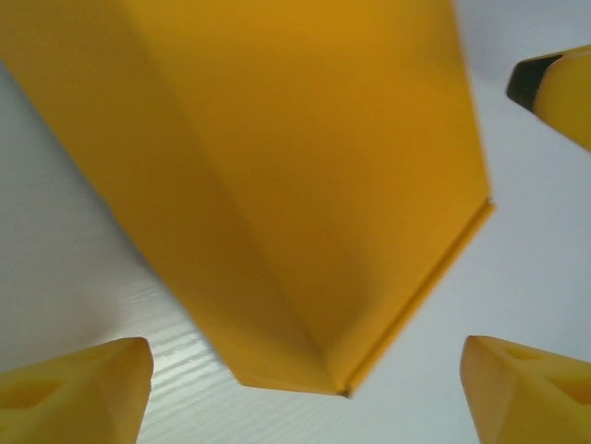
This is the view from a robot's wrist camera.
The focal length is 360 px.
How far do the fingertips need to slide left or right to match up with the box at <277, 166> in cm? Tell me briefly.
Laterally, the box at <277, 166> lies away from the gripper tips by 0.5cm left.
